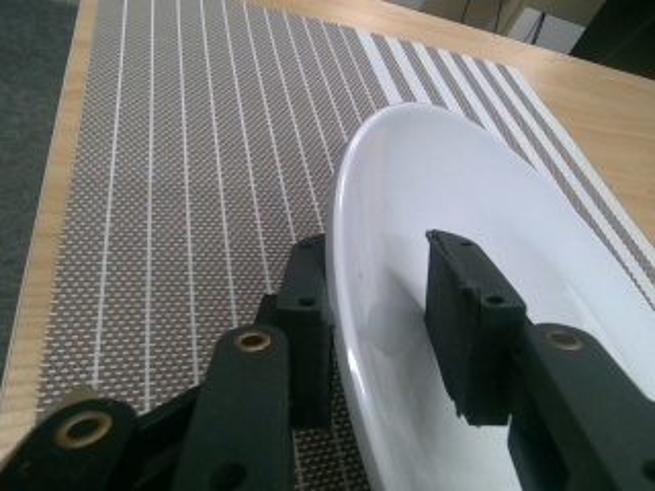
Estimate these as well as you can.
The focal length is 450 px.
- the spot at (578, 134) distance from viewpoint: 32.3 cm.
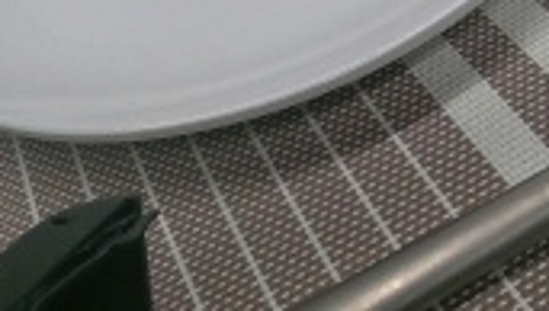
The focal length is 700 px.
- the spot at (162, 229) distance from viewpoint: 15.2 cm.
